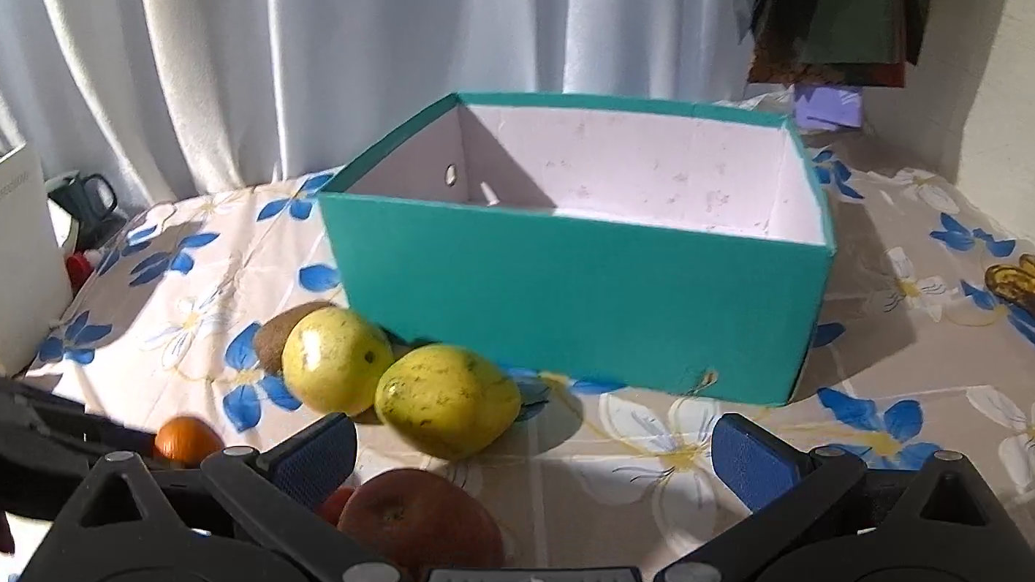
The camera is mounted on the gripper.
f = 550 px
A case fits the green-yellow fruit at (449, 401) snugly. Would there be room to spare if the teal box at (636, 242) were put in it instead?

no

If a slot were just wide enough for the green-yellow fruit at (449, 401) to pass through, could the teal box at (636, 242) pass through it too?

no

